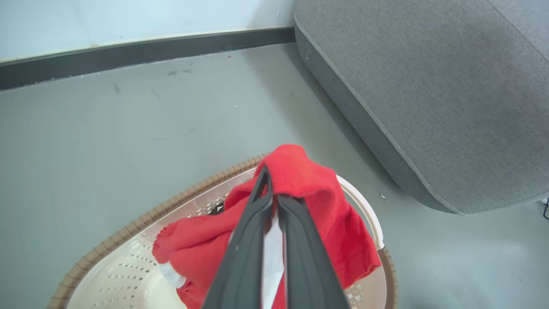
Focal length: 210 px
<question>By how much does the camera's distance to the spot at 475,232 exceed its distance to the spot at 95,257, in inches? Digits only.</question>
<answer>14</answer>
<question>What's the camera depth reading for the spot at 146,89, in inches? Digits only.</question>
<answer>16</answer>
<question>Out of the spot at 137,106 and the spot at 507,205, which is closer in?</question>
<answer>spot at 507,205</answer>
<question>How far into the scene is the spot at 116,121, counting from the camera, in inches? Digits only.</question>
<answer>14</answer>
<question>Range to the spot at 139,293, in inches? Digits only.</question>
<answer>10</answer>
<question>How far is the spot at 139,293 from the spot at 116,121, in inches? Digits only.</question>
<answer>11</answer>
